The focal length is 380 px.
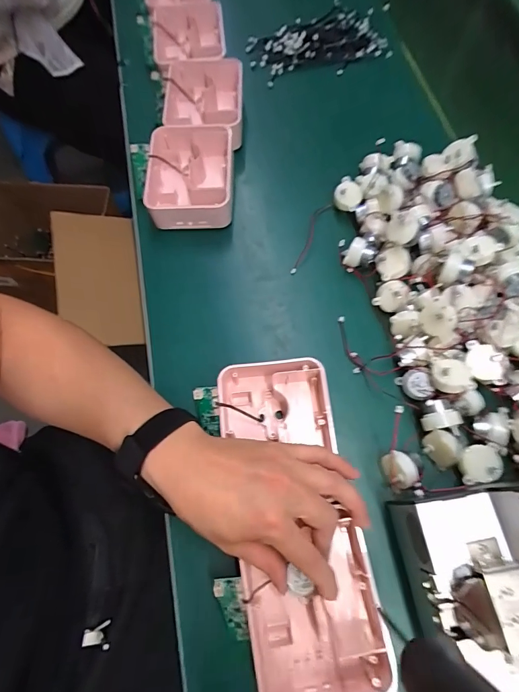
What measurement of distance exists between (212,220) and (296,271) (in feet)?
0.39

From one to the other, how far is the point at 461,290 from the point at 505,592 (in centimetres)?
25.3

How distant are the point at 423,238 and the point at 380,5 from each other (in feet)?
1.40

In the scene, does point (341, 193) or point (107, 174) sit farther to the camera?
point (107, 174)

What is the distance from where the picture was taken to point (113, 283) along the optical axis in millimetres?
971

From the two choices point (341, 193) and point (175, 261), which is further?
point (175, 261)

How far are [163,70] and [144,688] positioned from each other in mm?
712

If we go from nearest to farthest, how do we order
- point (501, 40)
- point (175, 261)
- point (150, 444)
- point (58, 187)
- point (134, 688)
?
point (150, 444) → point (134, 688) → point (175, 261) → point (501, 40) → point (58, 187)

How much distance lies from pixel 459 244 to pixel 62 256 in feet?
2.85

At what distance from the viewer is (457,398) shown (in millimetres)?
352

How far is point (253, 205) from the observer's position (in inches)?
19.09

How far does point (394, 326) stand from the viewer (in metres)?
0.40

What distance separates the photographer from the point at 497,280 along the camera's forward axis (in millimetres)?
382

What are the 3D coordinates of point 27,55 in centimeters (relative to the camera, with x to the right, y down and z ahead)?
(-49.0, -61.4, 81.1)

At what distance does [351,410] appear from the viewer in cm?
39.8

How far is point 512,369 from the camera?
0.37 metres

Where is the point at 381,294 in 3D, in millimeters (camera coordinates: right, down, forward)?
(128, -54, 402)

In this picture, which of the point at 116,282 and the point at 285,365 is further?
the point at 116,282

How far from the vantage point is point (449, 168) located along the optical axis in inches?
17.04

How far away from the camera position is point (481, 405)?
35.6 cm

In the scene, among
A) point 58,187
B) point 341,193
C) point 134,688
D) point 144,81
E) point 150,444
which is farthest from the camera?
point 58,187

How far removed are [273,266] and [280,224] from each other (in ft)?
0.19

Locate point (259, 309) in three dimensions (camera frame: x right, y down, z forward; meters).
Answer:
(0.000, -0.041, 0.431)
